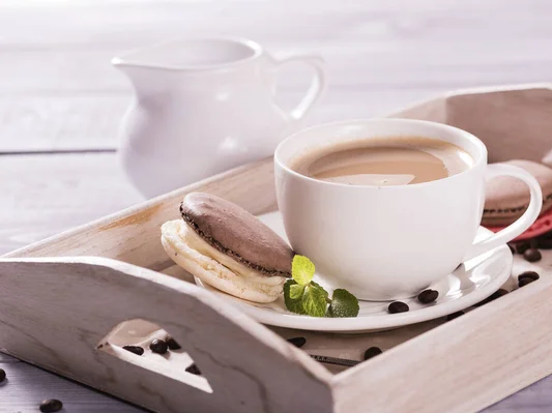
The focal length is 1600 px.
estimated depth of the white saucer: 69 centimetres
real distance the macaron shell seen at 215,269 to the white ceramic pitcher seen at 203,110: 17 centimetres
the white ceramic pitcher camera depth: 83 centimetres
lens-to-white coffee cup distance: 67 centimetres
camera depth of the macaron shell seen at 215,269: 68 centimetres
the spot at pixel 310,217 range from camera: 69 centimetres
